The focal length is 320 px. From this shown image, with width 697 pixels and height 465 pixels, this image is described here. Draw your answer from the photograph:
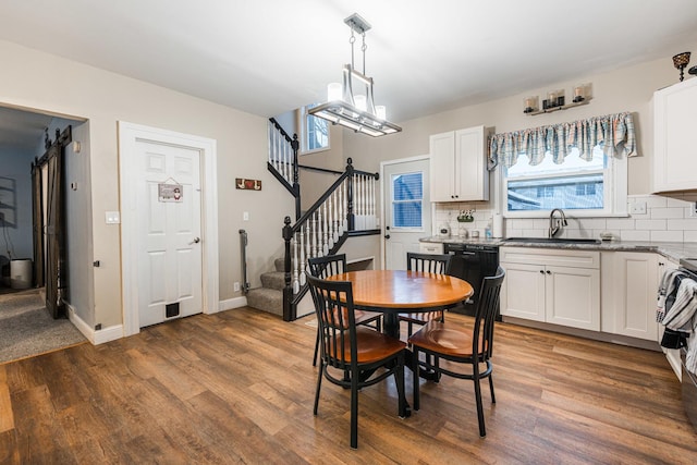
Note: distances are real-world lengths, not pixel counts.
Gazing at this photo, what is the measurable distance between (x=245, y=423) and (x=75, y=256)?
3077 mm

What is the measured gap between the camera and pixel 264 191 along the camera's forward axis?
4.61 meters

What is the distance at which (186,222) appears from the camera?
12.6 feet

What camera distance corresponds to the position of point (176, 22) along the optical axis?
7.92 feet

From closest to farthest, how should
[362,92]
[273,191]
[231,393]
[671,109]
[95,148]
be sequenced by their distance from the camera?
[231,393]
[671,109]
[95,148]
[362,92]
[273,191]

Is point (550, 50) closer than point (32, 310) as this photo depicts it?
Yes

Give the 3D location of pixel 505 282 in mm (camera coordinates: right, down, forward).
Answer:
(1736, 552, 3512)

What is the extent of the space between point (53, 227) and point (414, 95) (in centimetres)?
467

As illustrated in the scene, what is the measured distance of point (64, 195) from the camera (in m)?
3.76

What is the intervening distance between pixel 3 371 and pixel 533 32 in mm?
5048

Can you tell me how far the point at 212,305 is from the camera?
403 cm

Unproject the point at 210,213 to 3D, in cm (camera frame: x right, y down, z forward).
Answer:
(-172, -23, 398)

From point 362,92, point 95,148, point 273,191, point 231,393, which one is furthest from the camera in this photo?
point 273,191

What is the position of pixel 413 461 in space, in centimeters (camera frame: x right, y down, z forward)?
(32, 113, 158)

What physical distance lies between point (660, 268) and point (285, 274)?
11.5ft

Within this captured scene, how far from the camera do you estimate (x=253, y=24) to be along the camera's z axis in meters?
2.45

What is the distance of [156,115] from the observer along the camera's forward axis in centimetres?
352

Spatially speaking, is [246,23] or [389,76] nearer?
[246,23]

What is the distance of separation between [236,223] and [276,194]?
78 centimetres

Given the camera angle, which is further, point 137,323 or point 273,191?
point 273,191

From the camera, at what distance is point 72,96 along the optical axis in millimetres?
2961

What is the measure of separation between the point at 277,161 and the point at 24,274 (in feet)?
16.3

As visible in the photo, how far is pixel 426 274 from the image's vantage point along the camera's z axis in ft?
8.43
